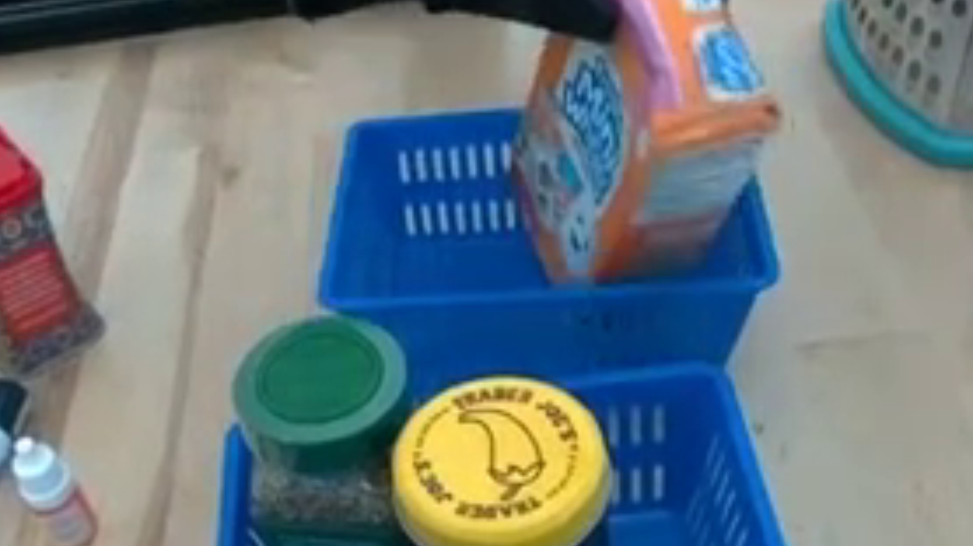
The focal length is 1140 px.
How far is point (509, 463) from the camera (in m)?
0.256
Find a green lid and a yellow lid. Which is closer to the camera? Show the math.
Green lid: pixel (323, 365), depth ≈ 28.6 cm
Yellow lid: pixel (495, 456), depth ≈ 25.8 cm
Depths: 25.8 < 28.6
Closer to the camera: yellow lid
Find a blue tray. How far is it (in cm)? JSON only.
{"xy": [691, 516], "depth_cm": 35.9}
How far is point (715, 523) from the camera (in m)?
0.336
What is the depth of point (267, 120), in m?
0.573
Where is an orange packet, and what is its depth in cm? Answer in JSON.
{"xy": [652, 113], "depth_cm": 30.3}
